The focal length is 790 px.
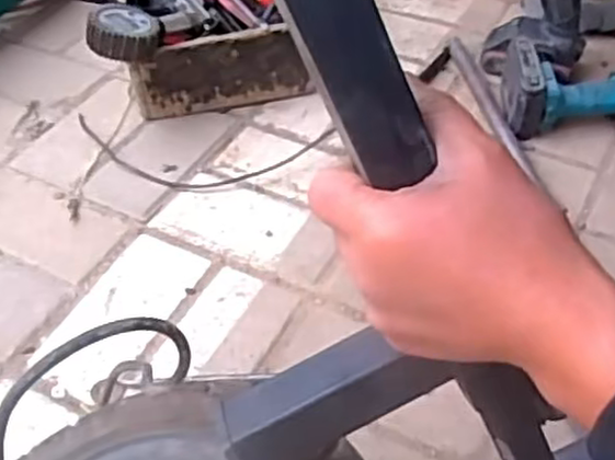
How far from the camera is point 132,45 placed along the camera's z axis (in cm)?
79.4

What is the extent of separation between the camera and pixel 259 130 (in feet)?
2.982

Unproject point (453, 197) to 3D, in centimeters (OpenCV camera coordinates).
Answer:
(5.4, -1.2, 29.4)

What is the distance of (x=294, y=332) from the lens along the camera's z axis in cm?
70.6

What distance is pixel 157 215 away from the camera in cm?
80.5

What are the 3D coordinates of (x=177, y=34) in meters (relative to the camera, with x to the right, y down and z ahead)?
(-0.144, -0.216, 0.870)

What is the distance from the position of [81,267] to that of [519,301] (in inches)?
22.04

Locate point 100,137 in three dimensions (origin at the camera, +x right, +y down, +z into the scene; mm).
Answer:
(-234, -105, 892)

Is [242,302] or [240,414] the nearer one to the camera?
[240,414]

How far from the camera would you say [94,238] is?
0.788 meters

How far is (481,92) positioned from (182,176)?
0.359 meters

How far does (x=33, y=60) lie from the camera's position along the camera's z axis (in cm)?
100.7

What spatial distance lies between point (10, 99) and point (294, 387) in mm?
717

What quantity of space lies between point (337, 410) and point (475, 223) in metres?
0.120

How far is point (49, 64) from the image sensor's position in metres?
1.002

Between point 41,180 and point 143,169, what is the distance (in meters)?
0.109

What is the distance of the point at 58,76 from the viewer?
0.981m

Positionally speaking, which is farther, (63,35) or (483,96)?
(63,35)

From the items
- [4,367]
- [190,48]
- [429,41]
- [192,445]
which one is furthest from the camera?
[429,41]

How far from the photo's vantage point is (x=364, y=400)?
0.364 meters

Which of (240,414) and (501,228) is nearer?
(501,228)

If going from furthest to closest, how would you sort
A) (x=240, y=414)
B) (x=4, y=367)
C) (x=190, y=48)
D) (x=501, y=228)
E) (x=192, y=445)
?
(x=190, y=48)
(x=4, y=367)
(x=192, y=445)
(x=240, y=414)
(x=501, y=228)

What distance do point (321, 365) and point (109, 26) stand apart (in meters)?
0.547
